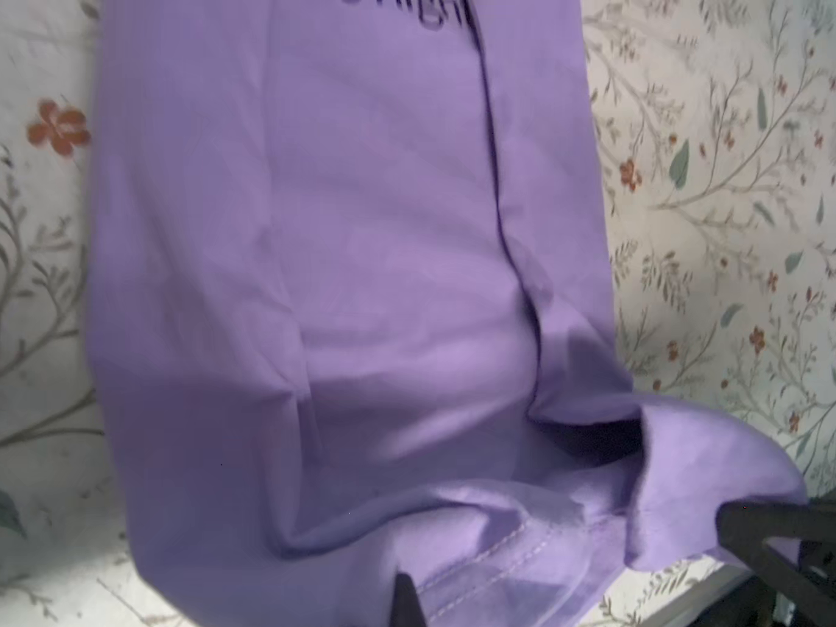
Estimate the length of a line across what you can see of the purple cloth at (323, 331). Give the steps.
Real size ~ 25.3 cm
Edge pixels: (107, 433), (601, 201)
Size in pixels = sqrt((601 - 107)**2 + (433 - 201)**2) = 546 px
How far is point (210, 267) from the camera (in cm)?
13.9
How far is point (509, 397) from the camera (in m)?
0.196
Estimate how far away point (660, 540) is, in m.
0.156
